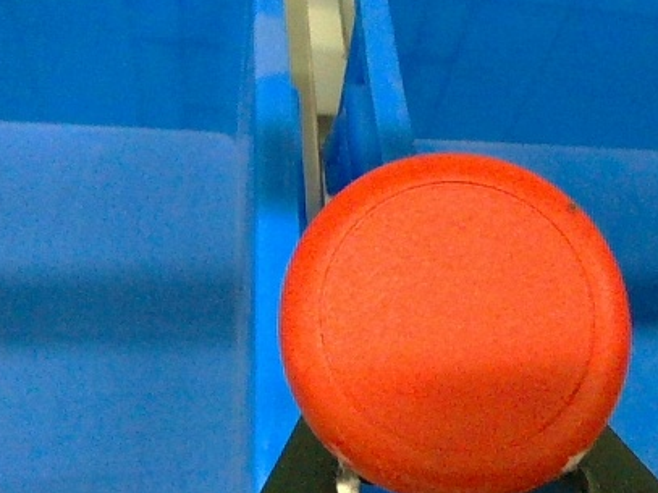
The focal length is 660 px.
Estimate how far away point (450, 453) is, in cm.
6.3
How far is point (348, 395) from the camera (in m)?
0.06
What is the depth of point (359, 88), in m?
0.31
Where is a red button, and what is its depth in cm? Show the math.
Position in the image: (455, 327)
Edges: (280, 328), (631, 328)
Size in pixels = 631 - 280 = 351 px
Actual size ~ 3.6 cm
Depth = focal length * actual size / size in pixels = 660 * 3.6 / 351 = 6.8 cm
